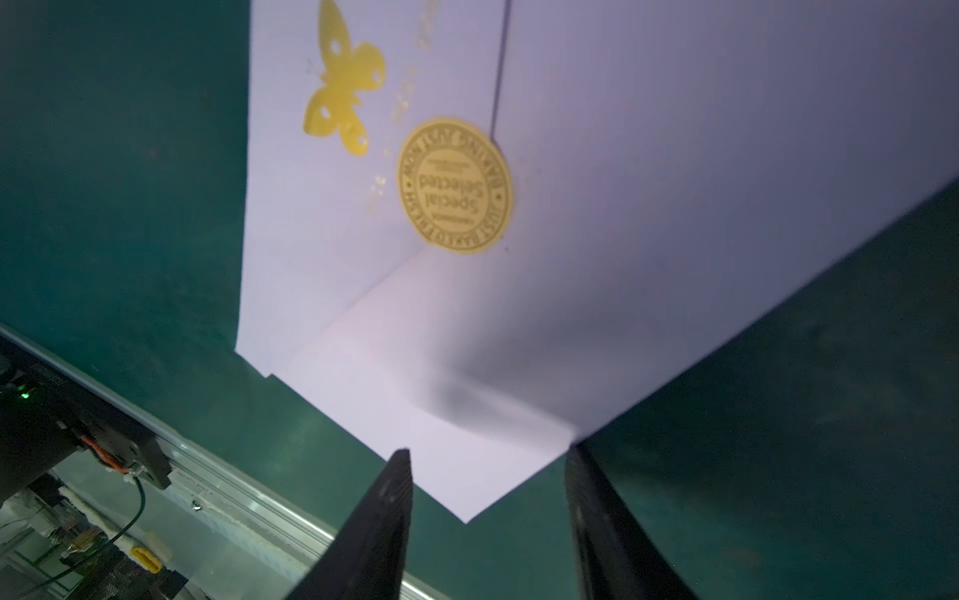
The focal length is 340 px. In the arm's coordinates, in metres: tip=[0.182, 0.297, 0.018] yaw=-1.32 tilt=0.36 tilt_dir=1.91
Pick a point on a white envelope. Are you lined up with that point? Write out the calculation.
White envelope: pixel (717, 140)
Spot straight below the gripper: (494, 440)
Error right in the picture ~ 0.035 m
Error up in the picture ~ 0.083 m
Picture right, in the arm's axes = (cos(yaw), sin(yaw)) = (cos(-1.32), sin(-1.32)) = (0.248, -0.969)
Picture up, in the arm's axes = (-sin(yaw), cos(yaw)) = (0.969, 0.248)
Move = error right * picture right + error up * picture up = 0.035 * (0.248, -0.969) + 0.083 * (0.969, 0.248) = (0.089, -0.013) m
New position = tip + move = (0.182, 0.297) + (0.089, -0.013) = (0.271, 0.284) m
Distance to move = sqrt(0.089**2 + (-0.013)**2) = 0.090 m
Lined up (within 0.02 m)? 0.090 >= 0.02, so no
